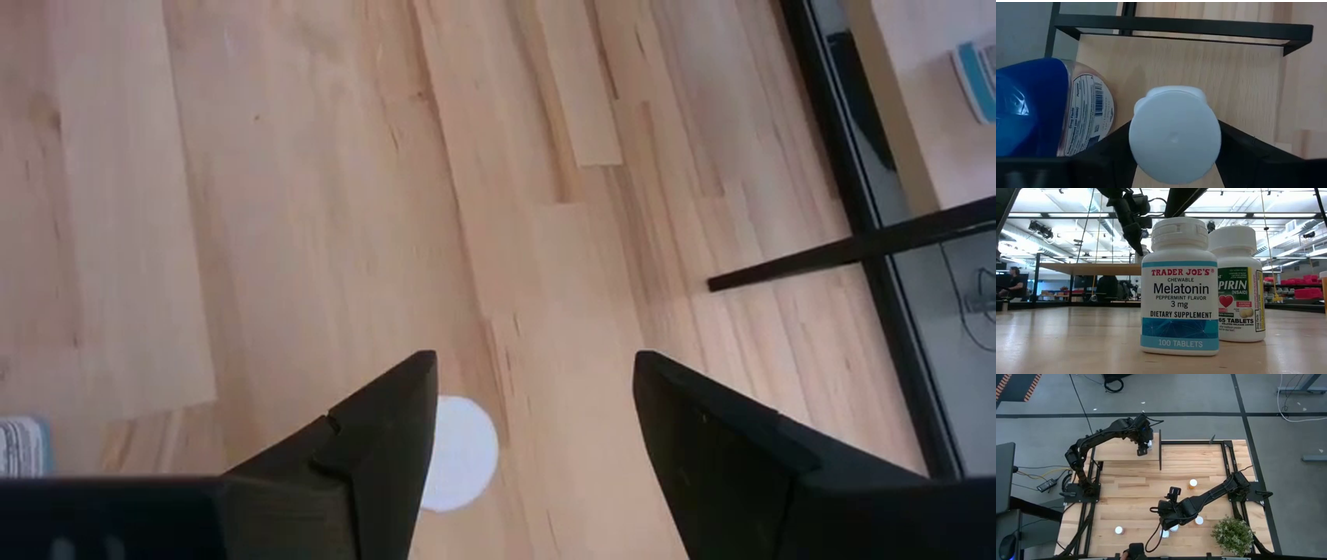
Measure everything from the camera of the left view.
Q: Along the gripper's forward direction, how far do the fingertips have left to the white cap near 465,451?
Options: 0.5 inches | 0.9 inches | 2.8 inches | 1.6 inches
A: 2.8 inches
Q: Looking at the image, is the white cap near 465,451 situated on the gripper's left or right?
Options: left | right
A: left
